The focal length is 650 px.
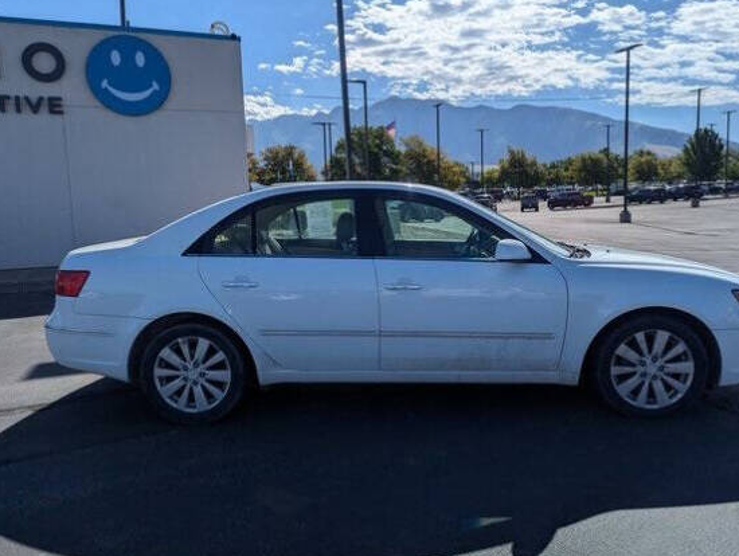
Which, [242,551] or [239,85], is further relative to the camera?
[239,85]

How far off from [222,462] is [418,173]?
201ft

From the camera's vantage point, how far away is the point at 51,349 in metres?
4.56

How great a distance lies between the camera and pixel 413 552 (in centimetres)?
286

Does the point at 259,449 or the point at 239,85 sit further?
the point at 239,85

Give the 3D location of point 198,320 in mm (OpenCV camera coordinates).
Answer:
(-1138, 281, 4371)

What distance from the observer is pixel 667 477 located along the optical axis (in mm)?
3497

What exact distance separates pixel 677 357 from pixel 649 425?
1.57ft

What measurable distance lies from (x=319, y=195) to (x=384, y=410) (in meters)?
1.58

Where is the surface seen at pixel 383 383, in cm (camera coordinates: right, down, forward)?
(10, 76, 475)

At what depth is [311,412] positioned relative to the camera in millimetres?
4639

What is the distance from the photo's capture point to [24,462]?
3.93 metres

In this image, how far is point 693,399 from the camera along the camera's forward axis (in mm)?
4296

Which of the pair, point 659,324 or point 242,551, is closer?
point 242,551

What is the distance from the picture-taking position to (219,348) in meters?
4.36

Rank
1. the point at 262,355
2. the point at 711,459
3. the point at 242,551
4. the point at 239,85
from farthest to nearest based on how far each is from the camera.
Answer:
the point at 239,85
the point at 262,355
the point at 711,459
the point at 242,551

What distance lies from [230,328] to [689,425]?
306 cm

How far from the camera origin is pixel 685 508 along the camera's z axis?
125 inches

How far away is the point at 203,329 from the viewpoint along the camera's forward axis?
4352mm

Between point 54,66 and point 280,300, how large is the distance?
11266 mm

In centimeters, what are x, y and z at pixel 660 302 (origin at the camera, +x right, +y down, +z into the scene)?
(187, 16, 418)

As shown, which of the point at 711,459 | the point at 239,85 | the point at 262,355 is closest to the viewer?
the point at 711,459

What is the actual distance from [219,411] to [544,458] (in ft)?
6.96
